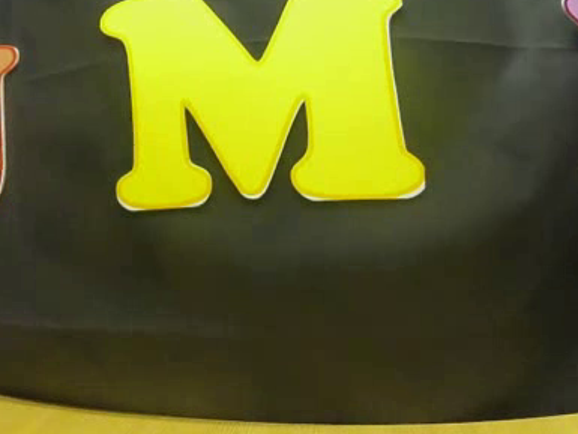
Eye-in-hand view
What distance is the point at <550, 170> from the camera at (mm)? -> 510 millimeters
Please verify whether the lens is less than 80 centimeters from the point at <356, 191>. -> yes
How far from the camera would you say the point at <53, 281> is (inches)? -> 23.0 inches
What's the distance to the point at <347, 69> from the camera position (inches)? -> 20.4 inches
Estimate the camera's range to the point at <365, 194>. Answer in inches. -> 21.2 inches
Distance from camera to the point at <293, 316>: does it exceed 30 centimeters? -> yes
